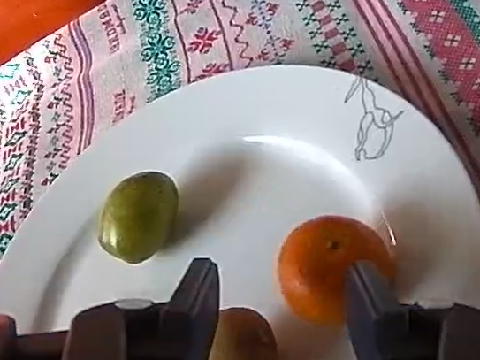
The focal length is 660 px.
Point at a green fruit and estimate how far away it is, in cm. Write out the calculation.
Position in the image: (138, 217)
Edges: (121, 261), (158, 172)
Size in the image = √((158 - 121)² + (261 - 172)²) = 96 px
Physical size ≈ 3.6 cm
Depth = focal length × physical size / size in the image = 660 × 3.6 / 96 = 24.8 cm
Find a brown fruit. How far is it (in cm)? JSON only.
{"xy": [241, 351], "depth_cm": 17.9}
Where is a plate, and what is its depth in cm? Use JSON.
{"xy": [285, 109], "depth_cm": 25.3}
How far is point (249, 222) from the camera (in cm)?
23.4
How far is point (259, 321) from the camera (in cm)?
18.6
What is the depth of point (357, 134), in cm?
22.8
